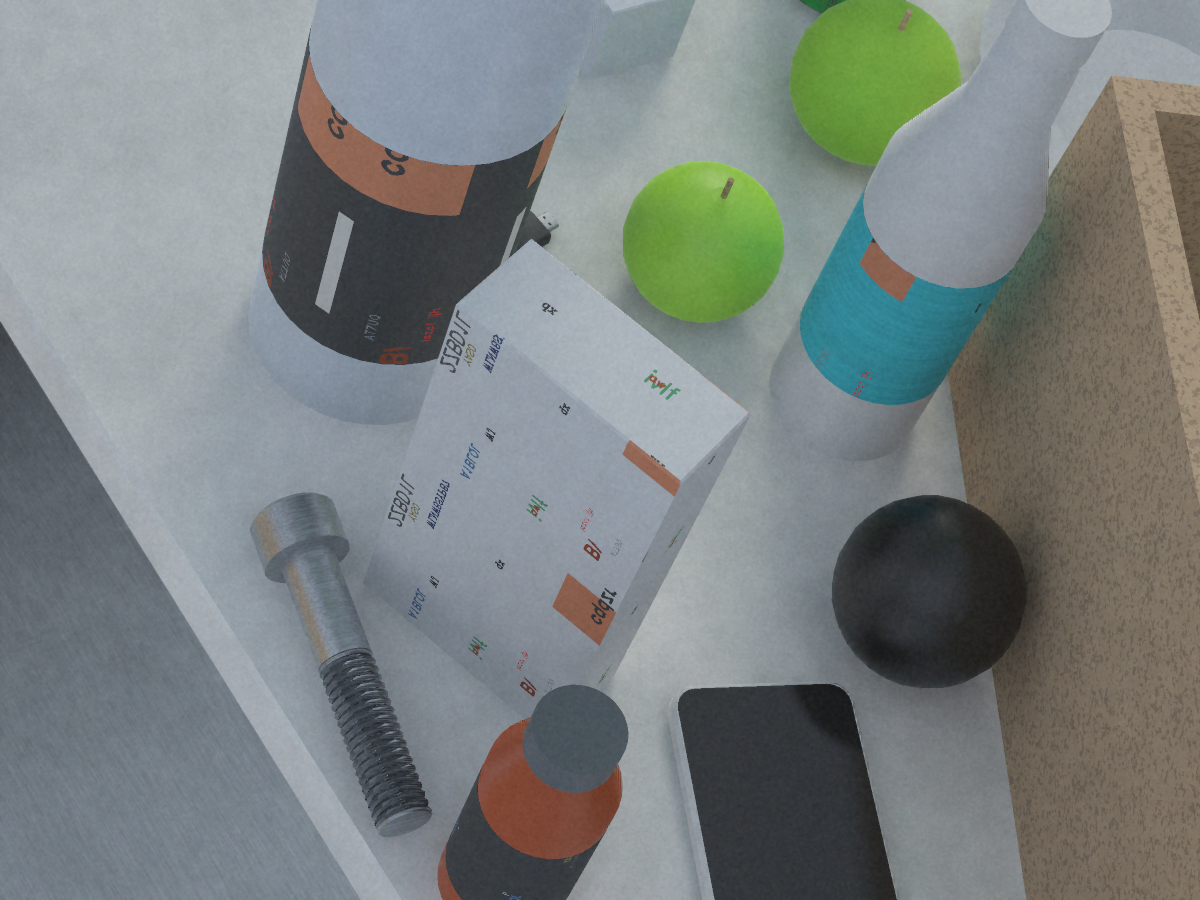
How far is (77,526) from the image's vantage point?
1785 millimetres

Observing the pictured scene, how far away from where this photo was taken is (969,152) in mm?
880

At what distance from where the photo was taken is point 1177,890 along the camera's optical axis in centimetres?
81.4

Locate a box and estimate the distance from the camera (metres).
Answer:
(547, 482), 0.818 metres

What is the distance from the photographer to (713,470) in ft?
2.650

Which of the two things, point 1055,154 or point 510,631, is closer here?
point 510,631

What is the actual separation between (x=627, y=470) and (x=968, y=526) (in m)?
0.183

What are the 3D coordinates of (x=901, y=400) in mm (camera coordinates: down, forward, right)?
(-18, 979, 112)

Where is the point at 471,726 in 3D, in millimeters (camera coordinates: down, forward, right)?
(96, 911, -45)

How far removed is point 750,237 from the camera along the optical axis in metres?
0.990

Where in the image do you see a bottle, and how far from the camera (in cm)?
(539, 802), 79.8 cm

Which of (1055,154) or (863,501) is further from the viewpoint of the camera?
(1055,154)

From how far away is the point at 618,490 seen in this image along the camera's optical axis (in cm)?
79.6

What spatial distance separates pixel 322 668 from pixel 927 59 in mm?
360

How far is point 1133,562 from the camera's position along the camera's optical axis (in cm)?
86.5

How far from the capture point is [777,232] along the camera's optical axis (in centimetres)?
100.2

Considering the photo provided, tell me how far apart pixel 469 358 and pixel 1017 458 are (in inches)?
10.12

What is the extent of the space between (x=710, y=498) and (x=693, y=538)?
20mm

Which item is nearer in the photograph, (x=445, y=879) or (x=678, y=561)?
(x=445, y=879)
